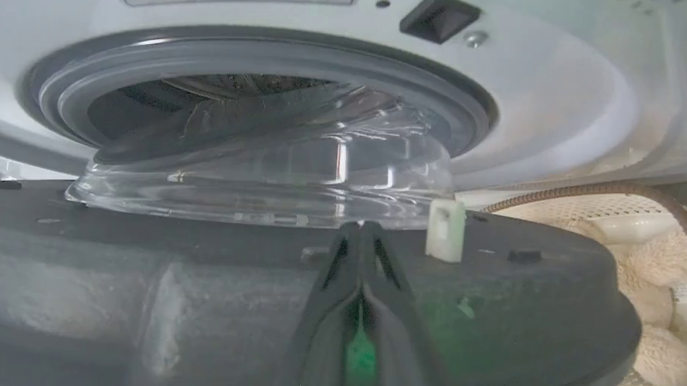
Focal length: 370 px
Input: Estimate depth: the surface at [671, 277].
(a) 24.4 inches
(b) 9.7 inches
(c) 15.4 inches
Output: (c) 15.4 inches
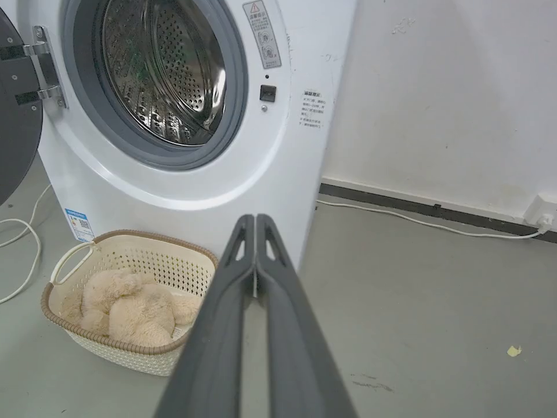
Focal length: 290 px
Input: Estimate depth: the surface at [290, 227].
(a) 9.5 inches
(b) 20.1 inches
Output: (b) 20.1 inches
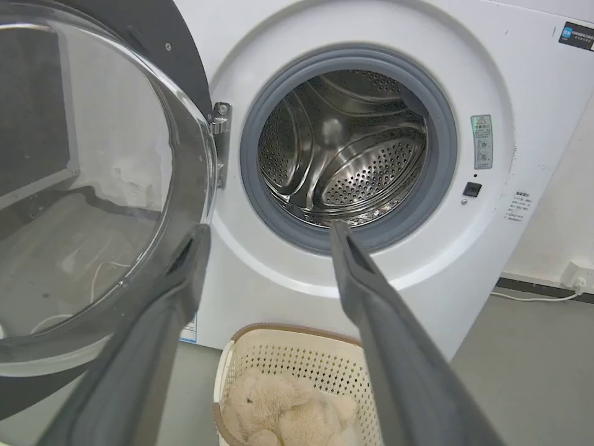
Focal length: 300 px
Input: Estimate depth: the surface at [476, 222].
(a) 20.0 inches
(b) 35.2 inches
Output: (a) 20.0 inches
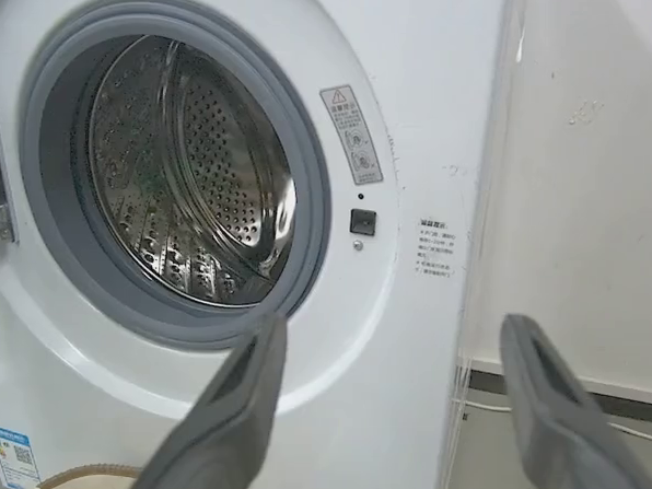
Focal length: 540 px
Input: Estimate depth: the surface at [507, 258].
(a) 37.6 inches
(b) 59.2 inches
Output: (a) 37.6 inches
